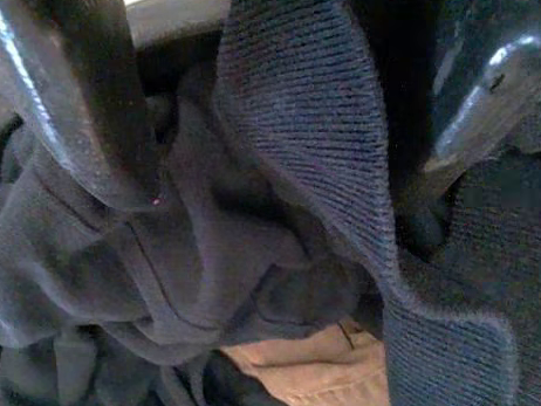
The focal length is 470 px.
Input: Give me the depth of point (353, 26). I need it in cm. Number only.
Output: 6.4
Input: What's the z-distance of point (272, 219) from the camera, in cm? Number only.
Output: 14.6
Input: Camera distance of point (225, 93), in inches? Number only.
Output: 3.6
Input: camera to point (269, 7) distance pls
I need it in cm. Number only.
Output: 7.1
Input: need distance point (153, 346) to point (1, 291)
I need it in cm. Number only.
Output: 6.4
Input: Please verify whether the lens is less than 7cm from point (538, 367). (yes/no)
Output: No
